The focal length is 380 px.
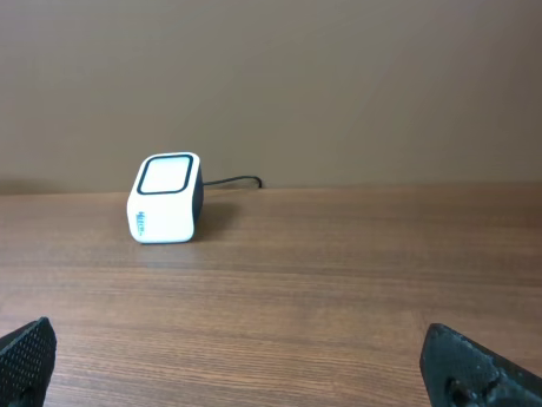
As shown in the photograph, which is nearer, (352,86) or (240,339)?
(240,339)

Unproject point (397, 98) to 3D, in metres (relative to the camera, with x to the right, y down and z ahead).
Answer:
(0.178, -0.149, 0.556)

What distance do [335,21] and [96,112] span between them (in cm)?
40.5

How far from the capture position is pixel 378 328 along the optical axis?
0.348 metres

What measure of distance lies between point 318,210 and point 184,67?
0.295 m

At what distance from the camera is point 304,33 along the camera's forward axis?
52.9cm

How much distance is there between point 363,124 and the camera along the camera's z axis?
1.902 ft

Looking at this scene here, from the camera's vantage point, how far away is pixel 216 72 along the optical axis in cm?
56.8

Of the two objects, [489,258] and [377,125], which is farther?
[377,125]

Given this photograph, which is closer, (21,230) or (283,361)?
(283,361)

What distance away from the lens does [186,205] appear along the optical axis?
1.595 ft

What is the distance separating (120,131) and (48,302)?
0.324 m

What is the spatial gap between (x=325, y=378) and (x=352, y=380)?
0.067ft

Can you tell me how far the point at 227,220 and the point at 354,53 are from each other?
0.954 feet

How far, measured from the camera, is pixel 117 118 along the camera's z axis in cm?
62.1

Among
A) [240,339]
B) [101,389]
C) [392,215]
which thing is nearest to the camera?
[101,389]

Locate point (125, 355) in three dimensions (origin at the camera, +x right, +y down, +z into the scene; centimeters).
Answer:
(-13.1, 13.7, 33.4)

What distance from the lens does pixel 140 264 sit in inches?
18.26

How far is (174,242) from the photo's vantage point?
1.666ft

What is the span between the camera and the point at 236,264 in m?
0.453

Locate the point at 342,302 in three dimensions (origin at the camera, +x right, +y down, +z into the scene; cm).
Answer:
(6.9, 9.7, 38.3)

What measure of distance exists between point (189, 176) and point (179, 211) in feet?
0.194

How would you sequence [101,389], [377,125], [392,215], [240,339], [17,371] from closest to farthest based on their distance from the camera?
[17,371]
[101,389]
[240,339]
[392,215]
[377,125]
